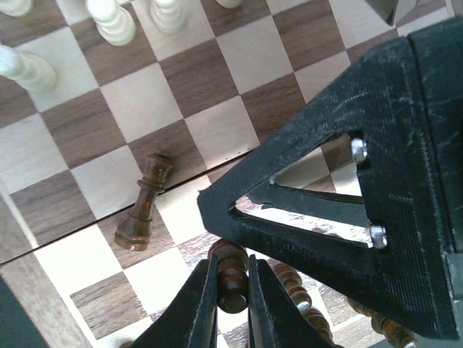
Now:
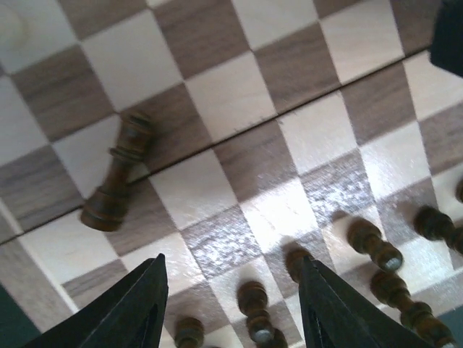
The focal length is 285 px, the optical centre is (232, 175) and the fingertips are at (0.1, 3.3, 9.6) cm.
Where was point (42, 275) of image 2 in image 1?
[52, 286]
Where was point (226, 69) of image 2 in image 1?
[219, 109]
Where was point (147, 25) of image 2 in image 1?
[155, 75]
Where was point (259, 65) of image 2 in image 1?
[245, 106]
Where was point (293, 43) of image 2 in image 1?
[273, 89]
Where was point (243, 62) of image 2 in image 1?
[232, 104]
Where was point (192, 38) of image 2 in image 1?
[191, 84]
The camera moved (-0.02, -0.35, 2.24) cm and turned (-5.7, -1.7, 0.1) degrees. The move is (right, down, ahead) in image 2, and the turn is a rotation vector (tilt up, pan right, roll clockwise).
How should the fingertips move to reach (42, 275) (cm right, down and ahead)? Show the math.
Same point in image 1: (52, 286)
Lens distortion: small
Corrected for the turn = (52, 286) rotated by (5.7, 1.7, -0.1) degrees = (69, 253)
Disparity in x = 69 − 42 = 27 px
Pixels from centre = 69 − 232 = -163 px
Depth = (focal length × move right − pixels from centre × move ahead) ÷ disparity = (285 × (-0.02) − (-163) × 2.24) ÷ 27 = (-5.7 − (-365.12)) ÷ 27 = 359.42 ÷ 27 = 13.3 cm
Right of the camera = (x − centre x) × depth ÷ focal length = (42 − 232) × 13.3 ÷ 285 = -8.9 cm
Down from the camera = (y − centre y) × depth ÷ focal length = (275 − 175) × 13.3 ÷ 285 = 4.7 cm
Offset = (right, down, depth) − fingertips = (-8.9, 4.7, 13.3) − (0.1, 3.3, 9.6) = (-9.0, 1.4, 3.7) cm
Between the fingers? no
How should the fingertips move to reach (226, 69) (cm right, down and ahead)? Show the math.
Same point in image 1: (219, 109)
Lens distortion: small
Corrected for the turn = (219, 109) rotated by (5.7, 1.7, -0.1) degrees = (227, 78)
Disparity in y = 78 − 69 = 9 px, too small to triangulate
Depth ≈ 11.7 cm
Right of the camera = (x − centre x) × depth ÷ focal length = (226 − 232) × 11.7 ÷ 285 = -0.2 cm
Down from the camera = (y − centre y) × depth ÷ focal length = (69 − 175) × 11.7 ÷ 285 = -4.4 cm
Offset = (right, down, depth) − fingertips = (-0.2, -4.4, 11.7) − (0.1, 3.3, 9.6) = (-0.3, -7.7, 2.1) cm
Between the fingers? no
